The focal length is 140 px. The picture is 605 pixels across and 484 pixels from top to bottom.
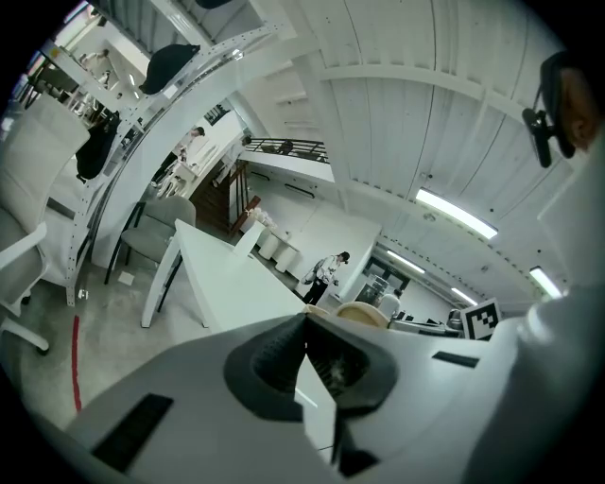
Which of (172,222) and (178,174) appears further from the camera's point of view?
(178,174)

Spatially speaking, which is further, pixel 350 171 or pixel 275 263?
pixel 275 263

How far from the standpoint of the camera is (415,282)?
12.788 feet

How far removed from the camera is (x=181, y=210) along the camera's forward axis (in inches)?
37.14

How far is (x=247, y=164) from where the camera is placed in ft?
15.022

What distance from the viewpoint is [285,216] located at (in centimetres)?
433.9

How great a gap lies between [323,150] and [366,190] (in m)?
2.087

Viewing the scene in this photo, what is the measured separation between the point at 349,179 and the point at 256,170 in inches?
147.23

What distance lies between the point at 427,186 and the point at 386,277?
3586 millimetres

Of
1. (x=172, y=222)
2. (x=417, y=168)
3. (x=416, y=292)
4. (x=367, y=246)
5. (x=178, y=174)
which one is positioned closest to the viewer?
(x=172, y=222)

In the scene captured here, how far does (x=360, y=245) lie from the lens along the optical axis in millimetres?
3368

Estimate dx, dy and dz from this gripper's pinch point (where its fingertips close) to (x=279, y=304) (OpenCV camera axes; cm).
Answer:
(-10.4, 20.7, 44.8)

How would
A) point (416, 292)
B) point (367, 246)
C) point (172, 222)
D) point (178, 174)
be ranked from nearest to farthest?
point (172, 222) < point (178, 174) < point (367, 246) < point (416, 292)

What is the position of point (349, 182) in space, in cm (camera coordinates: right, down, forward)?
(95.3, -120.8, 270.1)

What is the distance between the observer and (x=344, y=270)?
10.887 feet

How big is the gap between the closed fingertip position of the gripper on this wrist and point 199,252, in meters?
0.541

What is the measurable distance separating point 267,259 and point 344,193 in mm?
2595

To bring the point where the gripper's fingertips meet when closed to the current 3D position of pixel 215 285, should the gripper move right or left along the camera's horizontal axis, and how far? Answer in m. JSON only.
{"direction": "left", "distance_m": 0.267}

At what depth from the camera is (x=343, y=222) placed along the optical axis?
3.696 metres

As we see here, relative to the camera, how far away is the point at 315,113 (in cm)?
150.5

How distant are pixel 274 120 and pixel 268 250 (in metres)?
5.711

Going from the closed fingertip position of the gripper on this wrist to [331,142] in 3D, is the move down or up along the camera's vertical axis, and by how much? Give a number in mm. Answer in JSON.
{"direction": "up", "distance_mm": 1595}

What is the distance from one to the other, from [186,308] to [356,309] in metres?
1.414

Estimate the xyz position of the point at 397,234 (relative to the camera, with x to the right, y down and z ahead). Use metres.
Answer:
(2.442, -0.186, 3.267)

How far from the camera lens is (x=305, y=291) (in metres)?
3.478

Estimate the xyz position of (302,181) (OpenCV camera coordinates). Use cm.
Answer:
(-1.3, -177.3, 400.0)

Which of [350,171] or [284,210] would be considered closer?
[350,171]
